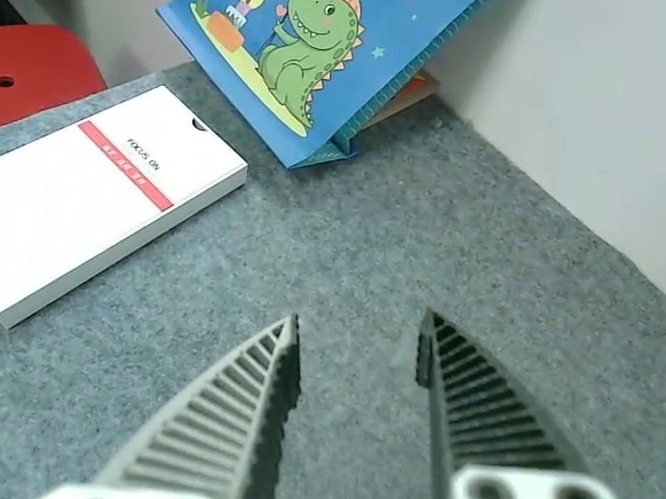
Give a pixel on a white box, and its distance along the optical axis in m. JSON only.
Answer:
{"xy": [90, 199], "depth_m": 0.295}

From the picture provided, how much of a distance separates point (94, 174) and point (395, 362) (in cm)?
20.8

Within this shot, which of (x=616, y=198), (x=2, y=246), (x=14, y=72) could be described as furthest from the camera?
(x=14, y=72)

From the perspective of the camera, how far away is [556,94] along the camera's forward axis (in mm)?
367

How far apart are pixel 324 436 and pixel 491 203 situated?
19.9 centimetres

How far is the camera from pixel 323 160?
341 millimetres

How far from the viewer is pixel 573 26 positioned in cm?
33.2

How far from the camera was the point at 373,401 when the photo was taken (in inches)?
11.81

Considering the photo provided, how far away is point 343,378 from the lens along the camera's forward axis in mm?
299

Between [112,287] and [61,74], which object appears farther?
[61,74]

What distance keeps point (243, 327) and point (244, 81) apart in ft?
0.524

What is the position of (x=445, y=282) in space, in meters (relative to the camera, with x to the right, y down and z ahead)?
(0.074, 0.021, 0.340)

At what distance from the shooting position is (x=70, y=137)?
0.307 meters

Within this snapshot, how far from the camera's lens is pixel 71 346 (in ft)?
0.884

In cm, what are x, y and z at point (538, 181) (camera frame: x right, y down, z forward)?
(16.4, -5.4, 41.7)

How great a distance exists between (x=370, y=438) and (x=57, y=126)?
0.271 meters

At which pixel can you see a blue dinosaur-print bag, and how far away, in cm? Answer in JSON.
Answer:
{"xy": [333, 50], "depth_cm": 32.1}

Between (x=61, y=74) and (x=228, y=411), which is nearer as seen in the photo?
(x=228, y=411)

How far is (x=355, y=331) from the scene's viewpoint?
0.310 m
